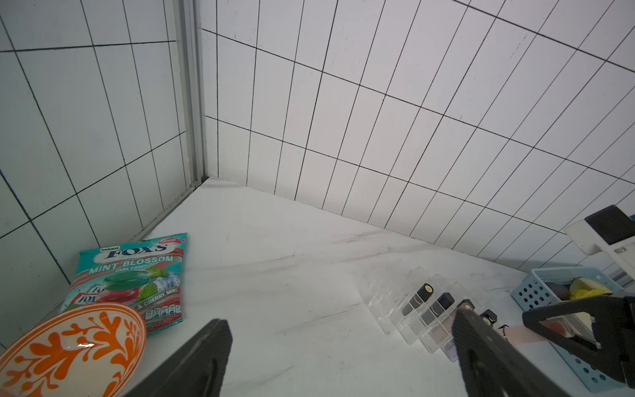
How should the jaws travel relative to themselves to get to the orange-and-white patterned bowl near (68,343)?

left 289 millimetres, down 156 millimetres, forward 92 millimetres

